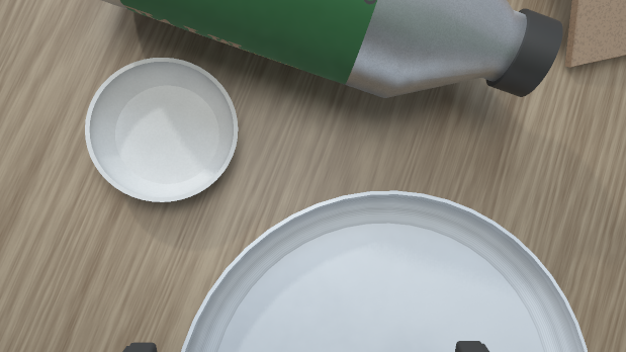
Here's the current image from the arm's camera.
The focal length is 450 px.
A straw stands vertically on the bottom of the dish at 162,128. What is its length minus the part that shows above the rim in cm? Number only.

0.9

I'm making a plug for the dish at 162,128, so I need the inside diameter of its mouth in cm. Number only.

5.5

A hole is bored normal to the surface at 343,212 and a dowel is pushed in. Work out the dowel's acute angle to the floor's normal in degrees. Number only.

36

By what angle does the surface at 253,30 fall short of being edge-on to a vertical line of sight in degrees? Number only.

15

